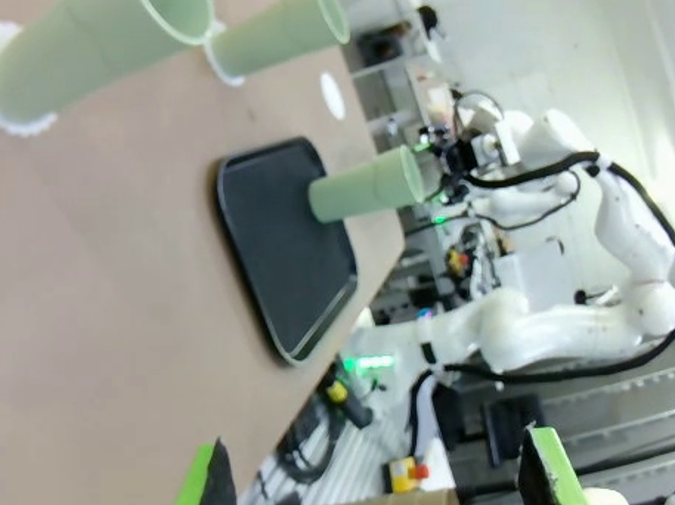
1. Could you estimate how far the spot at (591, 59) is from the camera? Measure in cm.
Around 453.3 cm.
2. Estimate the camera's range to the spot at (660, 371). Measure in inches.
Around 164.9 in.
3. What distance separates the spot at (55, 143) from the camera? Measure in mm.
Around 382 mm.
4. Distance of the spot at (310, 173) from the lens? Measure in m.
Around 0.845 m.
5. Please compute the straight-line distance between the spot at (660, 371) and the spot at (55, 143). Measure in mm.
Around 5068 mm.
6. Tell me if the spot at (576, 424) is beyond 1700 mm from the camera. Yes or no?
Yes.
